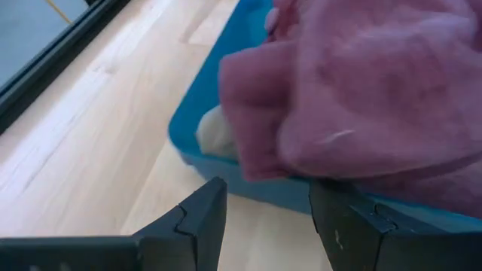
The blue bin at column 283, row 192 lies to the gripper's right.
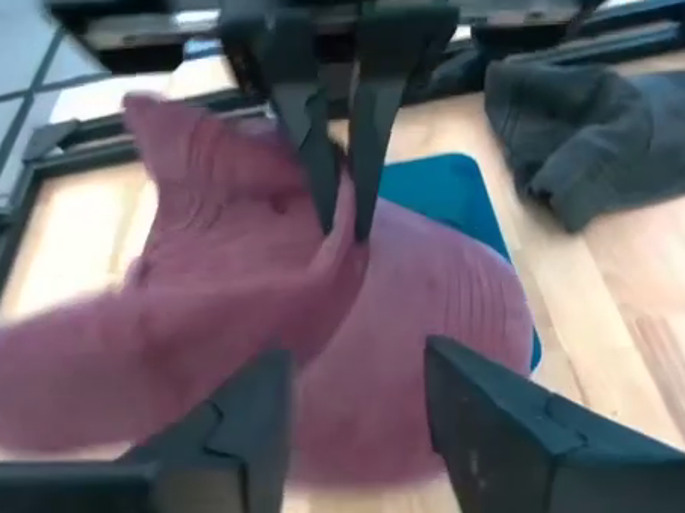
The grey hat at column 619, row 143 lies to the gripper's right.
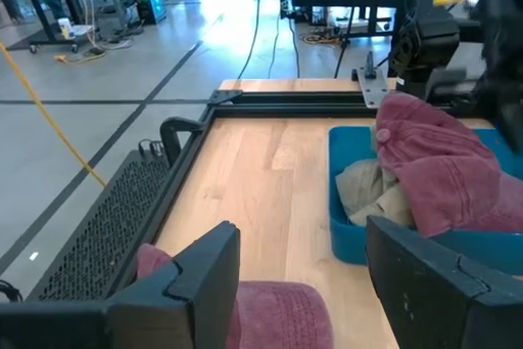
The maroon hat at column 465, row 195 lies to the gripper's right.
